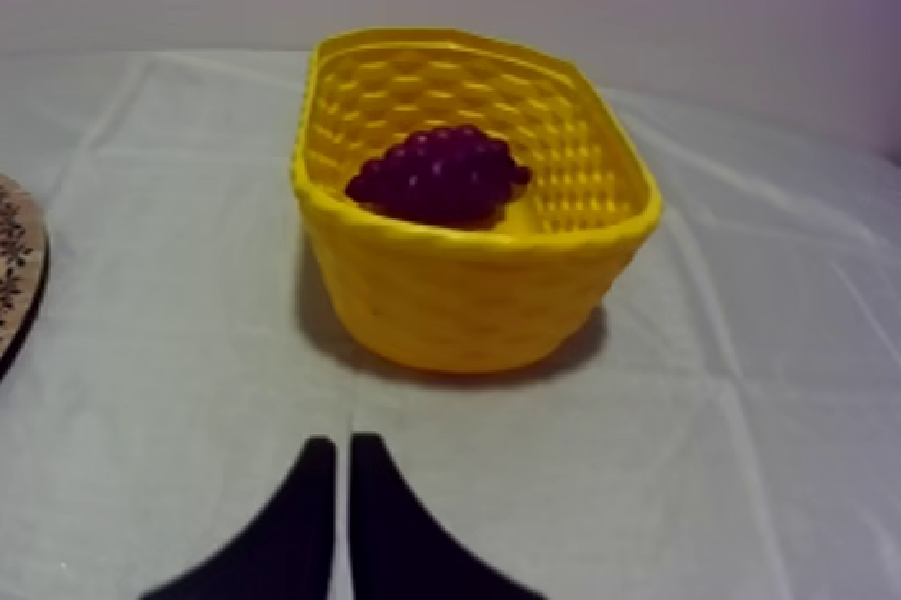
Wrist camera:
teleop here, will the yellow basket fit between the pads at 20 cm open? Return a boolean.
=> True
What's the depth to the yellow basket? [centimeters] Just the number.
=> 27.4
